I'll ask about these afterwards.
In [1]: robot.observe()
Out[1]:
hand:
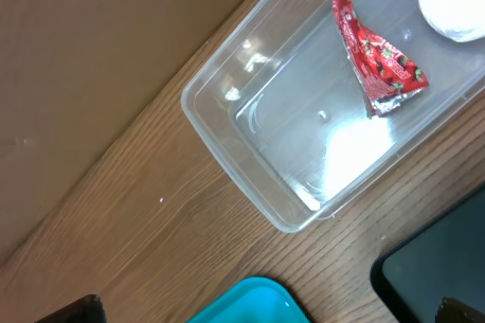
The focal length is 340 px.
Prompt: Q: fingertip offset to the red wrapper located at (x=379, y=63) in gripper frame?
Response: right 117mm, up 41mm, forward 317mm

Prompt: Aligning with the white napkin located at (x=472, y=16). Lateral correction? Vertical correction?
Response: right 193mm, up 87mm

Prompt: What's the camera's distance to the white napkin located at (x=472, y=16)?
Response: around 325mm

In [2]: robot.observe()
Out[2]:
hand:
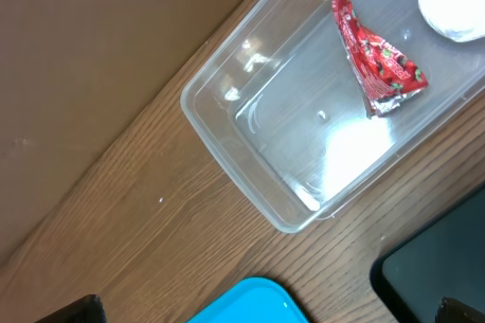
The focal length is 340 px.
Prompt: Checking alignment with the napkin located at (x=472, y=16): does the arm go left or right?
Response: right

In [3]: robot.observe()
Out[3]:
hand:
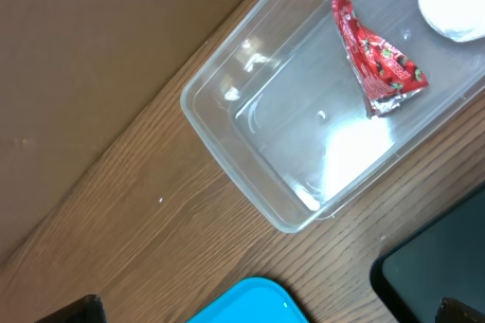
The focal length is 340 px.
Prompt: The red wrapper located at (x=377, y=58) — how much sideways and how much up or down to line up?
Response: right 115mm, up 46mm

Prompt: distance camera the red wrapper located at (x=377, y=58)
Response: around 367mm

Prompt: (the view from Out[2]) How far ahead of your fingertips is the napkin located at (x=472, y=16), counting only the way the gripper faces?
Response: around 294mm

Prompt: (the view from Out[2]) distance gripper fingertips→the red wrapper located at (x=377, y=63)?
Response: around 340mm

